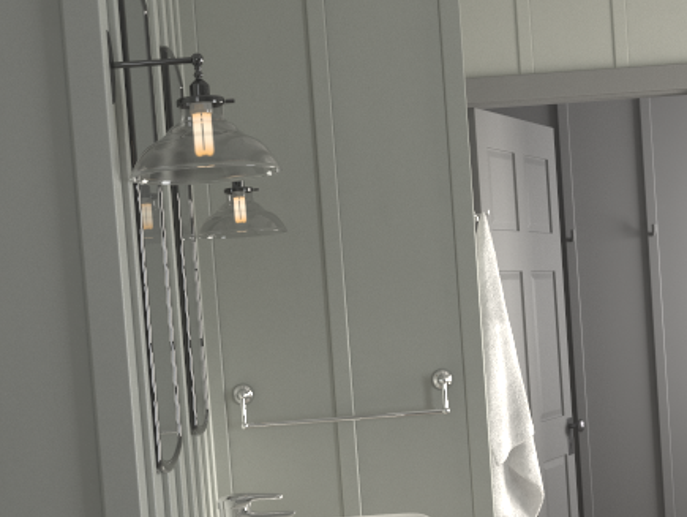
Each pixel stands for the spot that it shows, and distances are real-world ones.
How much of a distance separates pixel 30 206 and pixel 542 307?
11.7 ft

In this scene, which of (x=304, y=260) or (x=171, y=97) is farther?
(x=304, y=260)

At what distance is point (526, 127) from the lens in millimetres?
5363

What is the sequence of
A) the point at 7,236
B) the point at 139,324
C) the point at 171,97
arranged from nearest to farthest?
the point at 7,236 < the point at 139,324 < the point at 171,97

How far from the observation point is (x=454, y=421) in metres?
3.80

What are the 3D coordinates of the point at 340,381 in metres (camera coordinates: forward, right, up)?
(3.78, -0.01, -0.34)

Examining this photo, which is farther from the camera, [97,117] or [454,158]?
[454,158]

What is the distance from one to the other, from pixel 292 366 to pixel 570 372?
104 inches

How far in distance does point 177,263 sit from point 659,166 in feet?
11.7

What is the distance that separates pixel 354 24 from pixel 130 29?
5.07 feet

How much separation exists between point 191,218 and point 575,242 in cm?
304

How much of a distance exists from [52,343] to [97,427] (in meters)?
0.14

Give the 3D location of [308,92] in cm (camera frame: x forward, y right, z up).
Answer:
(383, -9, 44)

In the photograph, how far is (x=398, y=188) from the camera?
3.83 m

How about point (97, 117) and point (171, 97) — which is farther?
point (171, 97)

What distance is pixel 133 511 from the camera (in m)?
2.00

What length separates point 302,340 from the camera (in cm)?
380

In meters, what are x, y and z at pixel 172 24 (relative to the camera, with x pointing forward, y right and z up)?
(3.45, -0.41, 0.56)

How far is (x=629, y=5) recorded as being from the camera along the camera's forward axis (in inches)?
193

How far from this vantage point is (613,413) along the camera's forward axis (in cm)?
616

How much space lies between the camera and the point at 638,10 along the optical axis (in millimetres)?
4911

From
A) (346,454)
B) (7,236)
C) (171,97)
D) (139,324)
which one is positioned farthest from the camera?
(346,454)

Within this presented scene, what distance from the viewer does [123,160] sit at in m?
2.20
